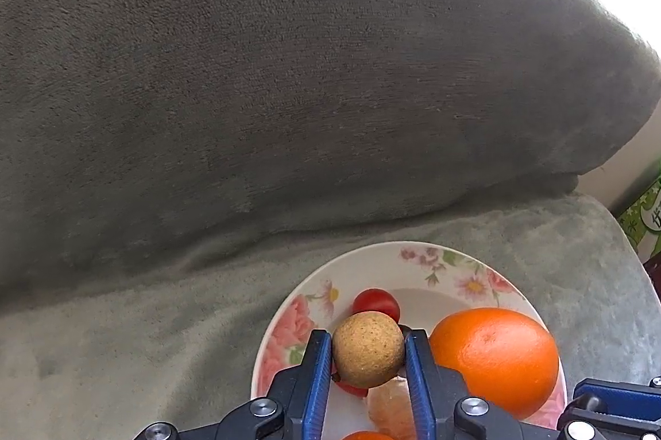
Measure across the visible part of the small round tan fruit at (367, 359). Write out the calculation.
Physical span ≈ 2.8 cm
Endpoints: (367, 311), (367, 388)
Apparent span = 388 - 311 = 77 px
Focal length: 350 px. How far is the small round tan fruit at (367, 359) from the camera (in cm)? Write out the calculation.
Distance = focal length * physical span / apparent span = 350 * 2.8 / 77 = 12.7 cm
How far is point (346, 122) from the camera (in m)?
0.17
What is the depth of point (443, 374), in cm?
9.5
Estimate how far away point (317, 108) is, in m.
0.15
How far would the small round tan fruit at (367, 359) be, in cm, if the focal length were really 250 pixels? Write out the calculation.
Distance = focal length * physical span / apparent span = 250 * 2.8 / 77 = 9.1 cm
